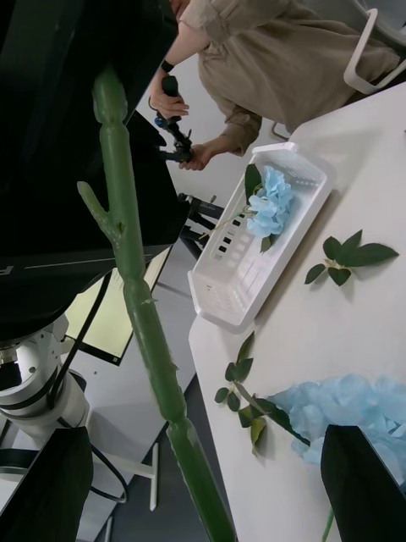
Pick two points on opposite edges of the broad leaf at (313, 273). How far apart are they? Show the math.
Real size: about 4.0 cm
Edge pixels: (305, 281), (323, 264)
Size in pixels = sqrt((323 - 305)^2 + (281 - 264)^2) = 25 px
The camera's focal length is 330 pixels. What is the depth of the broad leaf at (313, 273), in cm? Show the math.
Distance = focal length * real size / size in pixels = 330 * 4.0 / 25 = 52.8 cm
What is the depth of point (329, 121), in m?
0.772
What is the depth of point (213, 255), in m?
0.878
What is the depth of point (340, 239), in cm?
53.8
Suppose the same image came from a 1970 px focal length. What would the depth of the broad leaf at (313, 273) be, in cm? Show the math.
Distance = focal length * real size / size in pixels = 1970 * 4.0 / 25 = 315.2 cm
